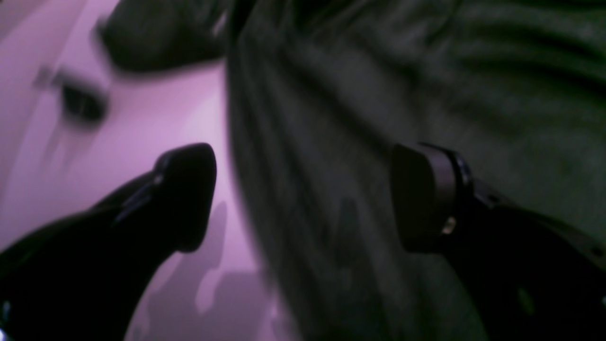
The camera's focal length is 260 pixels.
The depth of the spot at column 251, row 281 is 188 millimeters.
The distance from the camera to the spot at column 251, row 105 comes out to 204 millimeters.
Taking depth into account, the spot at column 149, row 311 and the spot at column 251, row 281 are 89 millimeters apart.
